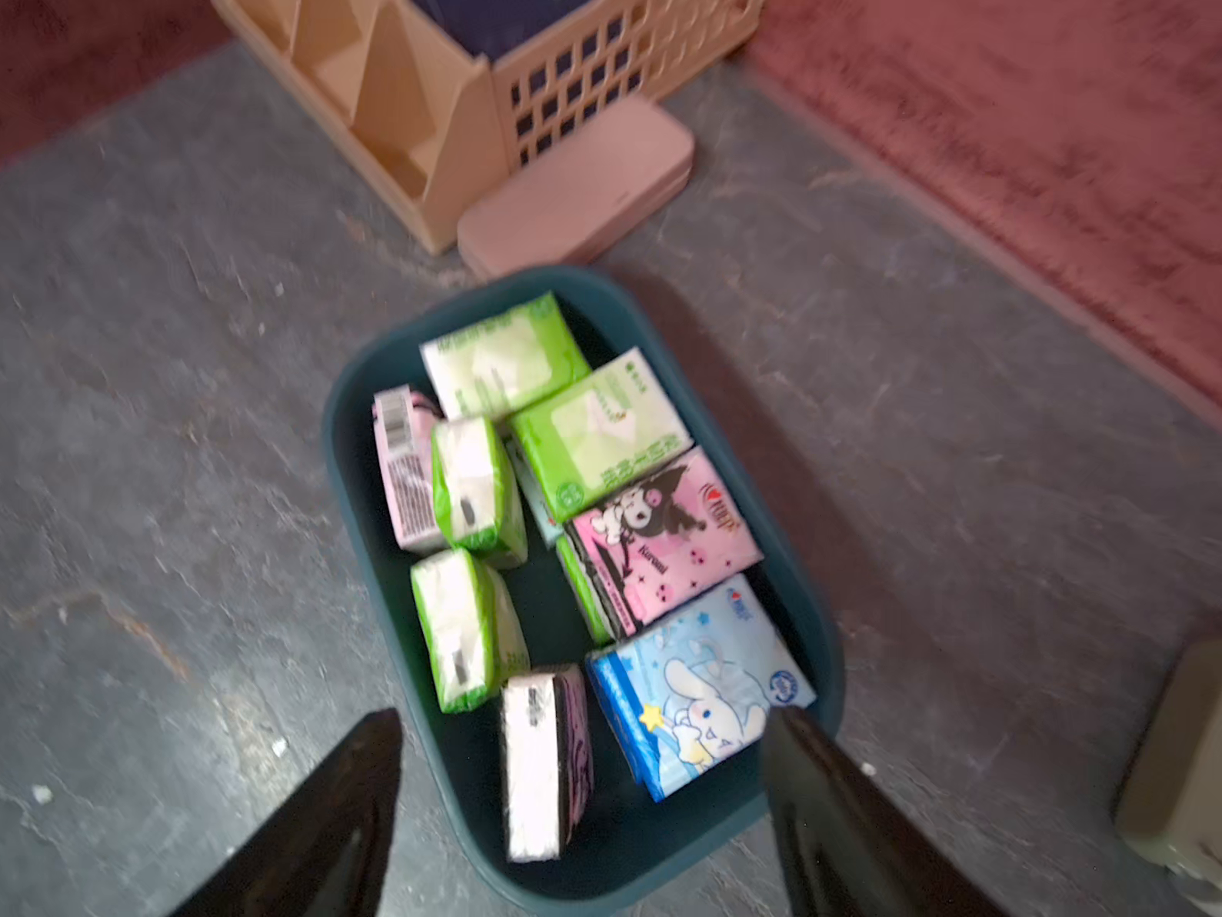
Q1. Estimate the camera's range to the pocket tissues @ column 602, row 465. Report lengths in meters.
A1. approx. 0.239 m

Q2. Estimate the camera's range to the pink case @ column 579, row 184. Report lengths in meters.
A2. approx. 0.332 m

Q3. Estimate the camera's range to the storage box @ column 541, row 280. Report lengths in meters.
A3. approx. 0.269 m

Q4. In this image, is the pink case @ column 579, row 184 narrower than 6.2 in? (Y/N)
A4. Y

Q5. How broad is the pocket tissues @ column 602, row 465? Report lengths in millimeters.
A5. approx. 52 mm

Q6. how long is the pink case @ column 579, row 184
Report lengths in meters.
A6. approx. 0.168 m

